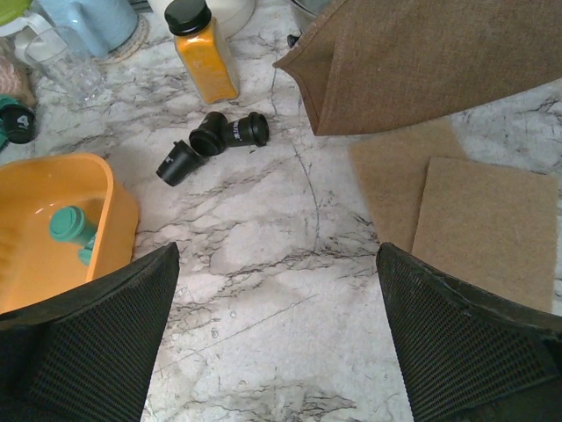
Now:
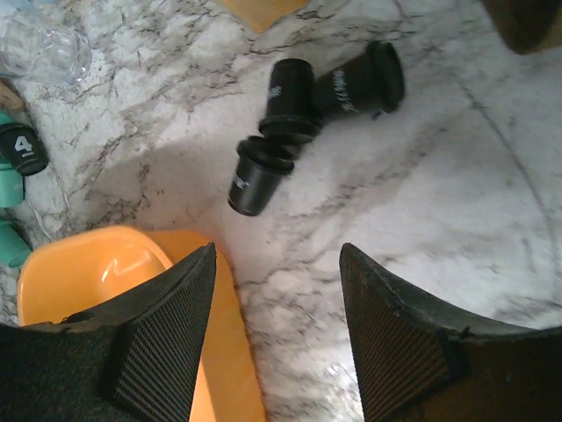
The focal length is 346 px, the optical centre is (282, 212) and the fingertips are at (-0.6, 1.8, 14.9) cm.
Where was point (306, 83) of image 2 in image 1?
[221, 124]
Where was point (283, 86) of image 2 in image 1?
[209, 120]
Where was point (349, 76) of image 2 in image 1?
[241, 122]
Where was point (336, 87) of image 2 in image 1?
[234, 126]
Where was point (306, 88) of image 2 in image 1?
[220, 126]
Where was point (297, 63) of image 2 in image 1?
[219, 114]
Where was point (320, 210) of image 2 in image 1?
[208, 192]
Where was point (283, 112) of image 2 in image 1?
[205, 130]
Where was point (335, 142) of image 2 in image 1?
[227, 160]
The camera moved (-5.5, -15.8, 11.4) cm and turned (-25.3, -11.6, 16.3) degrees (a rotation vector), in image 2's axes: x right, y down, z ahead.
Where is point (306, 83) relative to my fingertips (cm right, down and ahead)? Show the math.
Match in image 1: (221, 124)
Lens distortion: small
Corrected for the turn = (221, 124) rotated by (25.3, 11.6, -16.3) degrees = (234, -49)
Parallax in y = -49 − 83 = -132 px
Pixels from centre = -49 − 212 = -261 px
Depth = (focal length × move down − pixels from centre × move ahead) / parallax = (346 × (-15.8) − (-261) × 11.4) / (-132) = (-5466.8 − (-2975.4)) / (-132) = -2491.4 / (-132) = 18.9 cm
Right of the camera = (x − centre x) × depth / focal length = (306 − 282) × 18.9 / 346 = 1.3 cm
Down from the camera = (y − centre y) × depth / focal length = (83 − 212) × 18.9 / 346 = -7.0 cm
From the fingertips = (right, down, depth) − fingertips = (1.3, -7.0, 18.9) − (-0.6, 1.8, 14.9) = (1.9, -8.8, 4.0) cm
Is that point where the fingertips would close? no
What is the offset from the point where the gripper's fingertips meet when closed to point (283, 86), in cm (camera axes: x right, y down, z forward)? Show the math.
Match in image 1: (209, 120)
Lens distortion: small
Corrected for the turn = (209, 120) rotated by (25.3, 11.6, -16.3) degrees = (219, -49)
Parallax in y = -49 − 86 = -135 px
Pixels from centre = -49 − 212 = -261 px
Depth = (focal length × move down − pixels from centre × move ahead) / parallax = (346 × (-15.8) − (-261) × 11.4) / (-135) = (-5466.8 − (-2975.4)) / (-135) = -2491.4 / (-135) = 18.5 cm
Right of the camera = (x − centre x) × depth / focal length = (283 − 282) × 18.5 / 346 = 0.1 cm
Down from the camera = (y − centre y) × depth / focal length = (86 − 212) × 18.5 / 346 = -6.7 cm
From the fingertips = (right, down, depth) − fingertips = (0.1, -6.7, 18.5) − (-0.6, 1.8, 14.9) = (0.7, -8.5, 3.6) cm
Is that point where the fingertips would close? no
